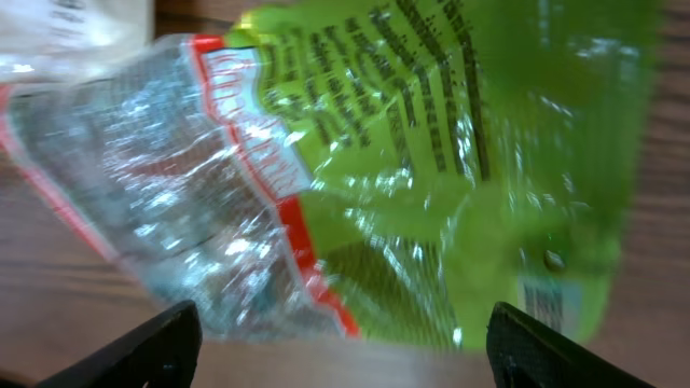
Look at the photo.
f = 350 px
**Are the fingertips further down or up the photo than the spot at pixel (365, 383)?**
Up.

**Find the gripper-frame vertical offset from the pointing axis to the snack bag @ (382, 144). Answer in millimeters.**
Up: 38 millimeters.

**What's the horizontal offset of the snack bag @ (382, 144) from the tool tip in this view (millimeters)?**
Right: 13 millimeters.

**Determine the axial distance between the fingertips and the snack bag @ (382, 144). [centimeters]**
3.8 centimeters.

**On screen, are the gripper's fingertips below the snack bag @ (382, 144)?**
Yes.

